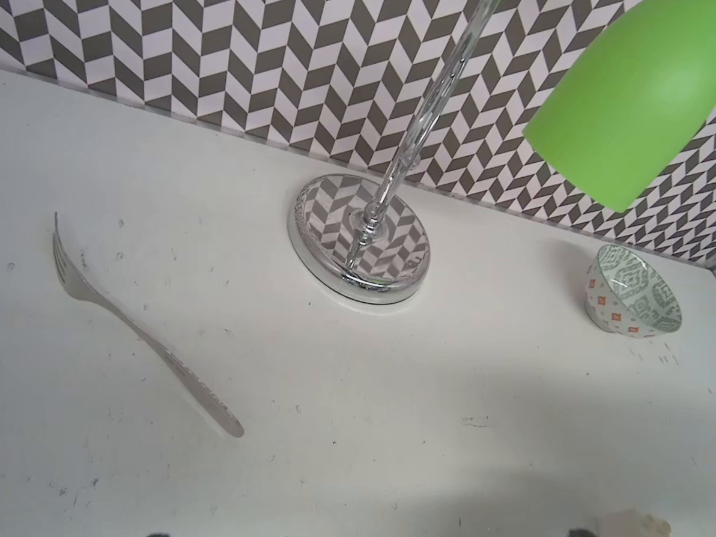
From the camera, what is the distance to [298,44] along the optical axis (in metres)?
0.382

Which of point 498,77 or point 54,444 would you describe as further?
point 498,77

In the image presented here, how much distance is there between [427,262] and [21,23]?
1.288 feet

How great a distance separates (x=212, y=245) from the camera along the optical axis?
334 millimetres

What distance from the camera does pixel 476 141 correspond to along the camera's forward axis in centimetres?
48.3

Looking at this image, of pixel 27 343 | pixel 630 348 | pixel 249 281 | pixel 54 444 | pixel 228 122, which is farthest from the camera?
pixel 630 348

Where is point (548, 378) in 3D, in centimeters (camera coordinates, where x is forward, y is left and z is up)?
(40.1, -18.9, -10.4)

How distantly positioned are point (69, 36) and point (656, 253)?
2.685ft

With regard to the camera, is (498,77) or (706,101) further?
(498,77)

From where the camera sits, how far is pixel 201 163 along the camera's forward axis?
38.6cm

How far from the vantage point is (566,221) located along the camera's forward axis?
1.959ft

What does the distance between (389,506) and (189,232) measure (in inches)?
9.81

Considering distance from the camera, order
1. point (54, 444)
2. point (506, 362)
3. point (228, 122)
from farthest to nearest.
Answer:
point (228, 122), point (506, 362), point (54, 444)

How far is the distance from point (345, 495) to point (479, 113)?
0.386 metres

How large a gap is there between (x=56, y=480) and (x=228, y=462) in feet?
0.295

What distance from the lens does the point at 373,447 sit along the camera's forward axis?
0.284 m

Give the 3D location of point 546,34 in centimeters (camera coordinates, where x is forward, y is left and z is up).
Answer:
(41.4, -17.9, 20.6)

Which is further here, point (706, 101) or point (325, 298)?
point (325, 298)

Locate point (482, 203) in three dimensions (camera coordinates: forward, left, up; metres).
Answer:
(0.549, -0.164, 0.076)

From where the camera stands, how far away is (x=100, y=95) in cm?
38.6

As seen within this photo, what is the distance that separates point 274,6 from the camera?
360 millimetres

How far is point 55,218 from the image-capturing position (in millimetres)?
270

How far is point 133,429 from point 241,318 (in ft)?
0.338
